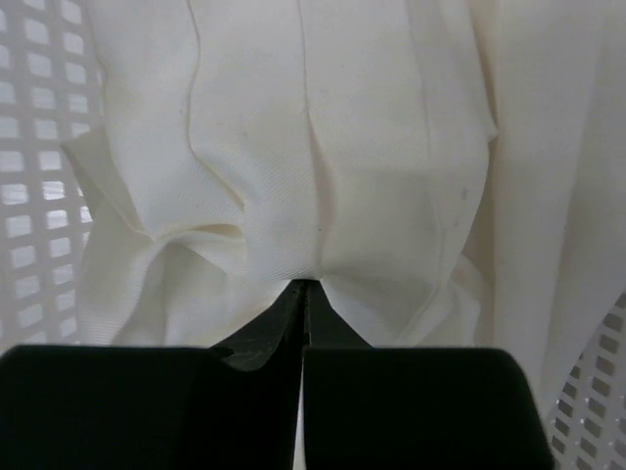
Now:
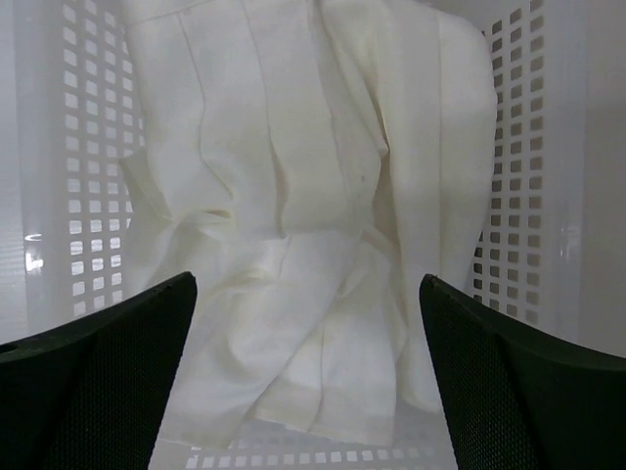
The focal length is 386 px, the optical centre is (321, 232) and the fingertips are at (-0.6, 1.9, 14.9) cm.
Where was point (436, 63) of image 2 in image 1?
out of view
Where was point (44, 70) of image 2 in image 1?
out of view
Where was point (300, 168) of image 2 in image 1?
[358, 171]
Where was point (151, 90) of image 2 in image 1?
[111, 21]
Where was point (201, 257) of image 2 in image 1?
[197, 292]
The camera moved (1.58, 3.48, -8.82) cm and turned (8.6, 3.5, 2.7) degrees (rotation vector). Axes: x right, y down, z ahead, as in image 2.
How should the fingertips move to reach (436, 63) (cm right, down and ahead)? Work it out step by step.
In image 1: out of view, so can't triangulate
Estimated depth ≈ 23.3 cm
Right of the camera = (x − centre x) × depth ÷ focal length = (436 − 321) × 23.3 ÷ 386 = 6.9 cm
Down from the camera = (y − centre y) × depth ÷ focal length = (63 − 232) × 23.3 ÷ 386 = -10.2 cm
From the fingertips = (right, down, depth) − fingertips = (6.9, -10.2, 23.3) − (-0.6, 1.9, 14.9) = (7.5, -12.1, 8.4) cm
Would closing now pinch that exact spot? no
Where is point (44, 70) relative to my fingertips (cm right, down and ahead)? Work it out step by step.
In image 1: out of view, so can't triangulate
Estimated depth ≈ 17.4 cm
Right of the camera ≈ -12.7 cm
Down from the camera ≈ -7.4 cm
From the fingertips = (right, down, depth) − fingertips = (-12.7, -7.4, 17.4) − (-0.6, 1.9, 14.9) = (-12.1, -9.3, 2.5) cm
Would closing now pinch that exact spot? no
